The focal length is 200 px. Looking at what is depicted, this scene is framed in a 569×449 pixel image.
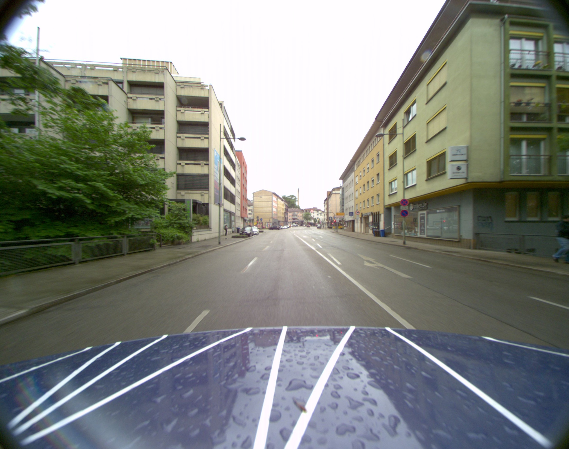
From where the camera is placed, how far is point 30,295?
460 cm

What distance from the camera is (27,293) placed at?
4.83 metres

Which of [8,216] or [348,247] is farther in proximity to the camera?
[348,247]

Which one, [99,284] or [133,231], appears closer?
[99,284]

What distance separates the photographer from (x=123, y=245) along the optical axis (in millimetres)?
11186

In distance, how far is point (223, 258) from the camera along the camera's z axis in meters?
10.3

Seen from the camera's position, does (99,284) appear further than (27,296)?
Yes

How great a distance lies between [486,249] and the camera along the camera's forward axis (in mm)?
11840

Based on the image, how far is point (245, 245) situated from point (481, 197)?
16.2 m

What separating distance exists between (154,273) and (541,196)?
68.6 feet

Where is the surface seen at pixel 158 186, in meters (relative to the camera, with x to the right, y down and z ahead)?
(-7.19, -2.30, 11.27)

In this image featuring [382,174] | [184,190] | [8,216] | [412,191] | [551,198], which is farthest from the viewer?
[382,174]

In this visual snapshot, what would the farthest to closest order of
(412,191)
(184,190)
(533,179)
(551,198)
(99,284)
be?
1. (184,190)
2. (412,191)
3. (551,198)
4. (533,179)
5. (99,284)

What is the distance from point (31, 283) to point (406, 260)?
13553 millimetres

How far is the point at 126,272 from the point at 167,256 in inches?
138

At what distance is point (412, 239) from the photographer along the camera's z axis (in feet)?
62.2

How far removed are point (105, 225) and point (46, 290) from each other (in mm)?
5878

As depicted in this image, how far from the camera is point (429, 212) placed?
16061mm

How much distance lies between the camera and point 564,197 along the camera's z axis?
1200 cm

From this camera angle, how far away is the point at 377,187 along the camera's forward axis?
94.7 ft

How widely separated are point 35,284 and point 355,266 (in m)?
9.88

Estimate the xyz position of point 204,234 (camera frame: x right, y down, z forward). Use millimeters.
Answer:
(-8342, 759, 20410)

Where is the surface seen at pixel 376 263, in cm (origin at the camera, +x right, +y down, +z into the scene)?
(397, 161, 875)
